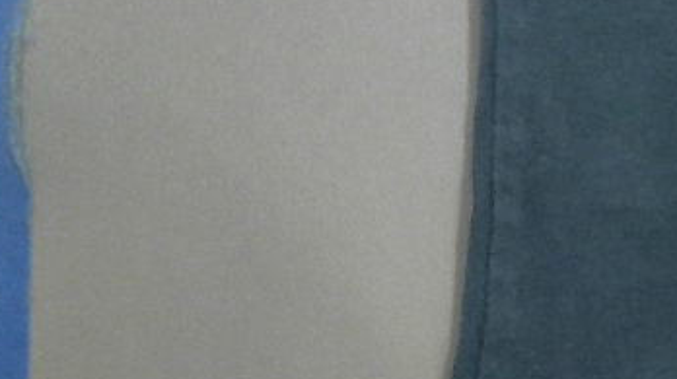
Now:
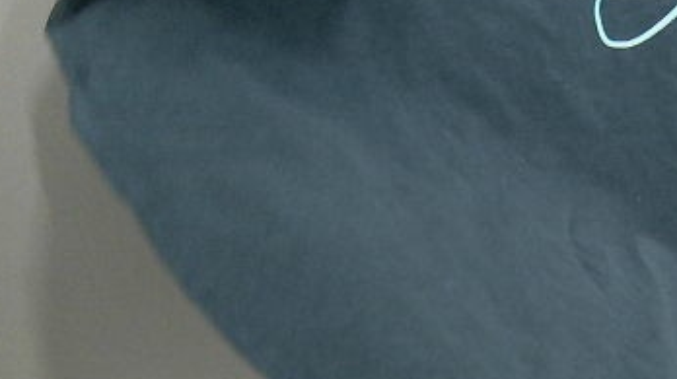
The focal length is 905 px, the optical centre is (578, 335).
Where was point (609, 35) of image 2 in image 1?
out of view
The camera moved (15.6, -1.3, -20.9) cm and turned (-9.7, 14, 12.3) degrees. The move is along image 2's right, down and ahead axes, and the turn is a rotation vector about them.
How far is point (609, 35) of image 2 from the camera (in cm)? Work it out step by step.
In image 1: out of view, so can't triangulate
Depth by eye ≈ 45.4 cm
